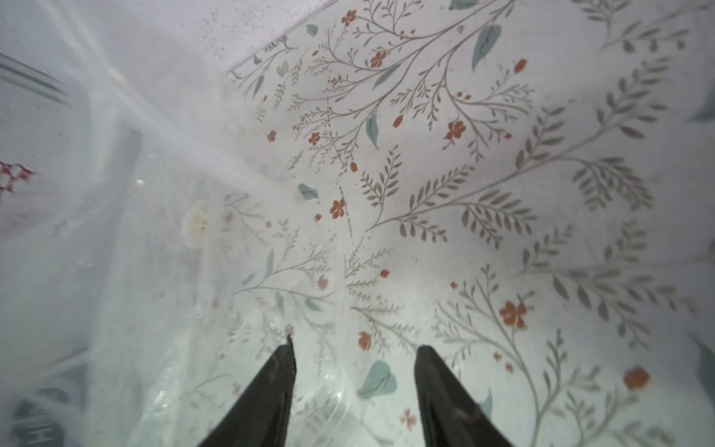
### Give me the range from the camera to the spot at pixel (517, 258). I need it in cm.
~14.1 centimetres

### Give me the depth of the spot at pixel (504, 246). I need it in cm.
~14.6 centimetres

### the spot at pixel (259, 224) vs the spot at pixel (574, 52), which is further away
The spot at pixel (259, 224)

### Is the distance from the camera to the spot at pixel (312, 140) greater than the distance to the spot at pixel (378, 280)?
Yes

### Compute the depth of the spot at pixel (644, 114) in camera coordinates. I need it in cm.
~12.4 centimetres

